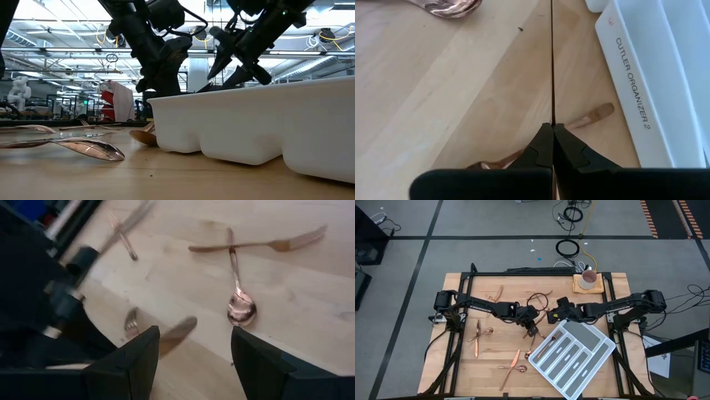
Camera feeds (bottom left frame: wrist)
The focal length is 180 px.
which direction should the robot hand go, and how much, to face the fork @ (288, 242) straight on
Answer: Right by 13.4cm, then up by 4.5cm.
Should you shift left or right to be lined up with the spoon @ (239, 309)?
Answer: Right.
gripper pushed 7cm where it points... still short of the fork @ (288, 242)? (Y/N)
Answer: Y.
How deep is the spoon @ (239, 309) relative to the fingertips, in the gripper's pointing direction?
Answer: 11.4cm.
